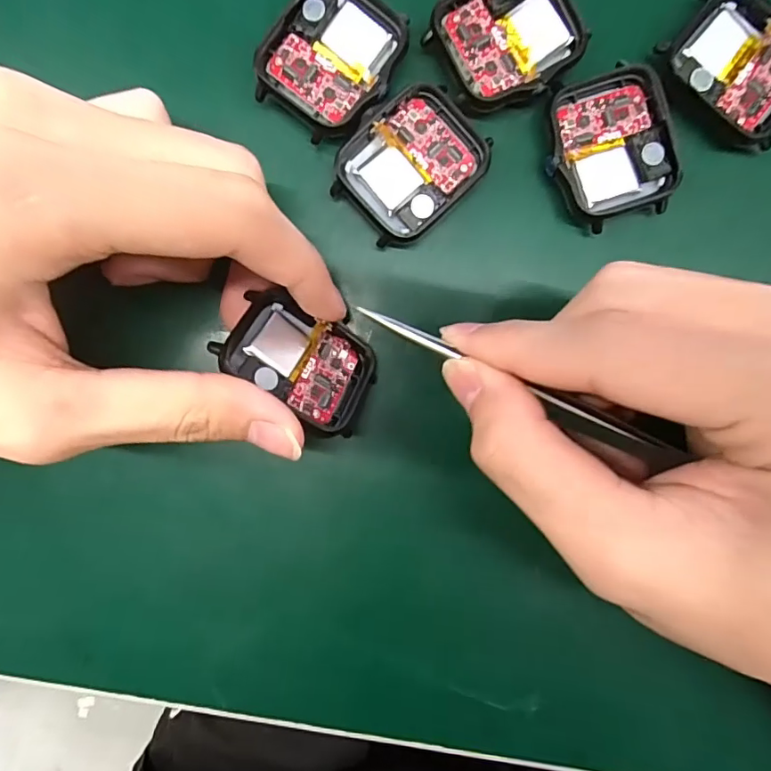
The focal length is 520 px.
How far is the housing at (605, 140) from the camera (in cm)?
16.7
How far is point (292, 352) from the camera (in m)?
0.158
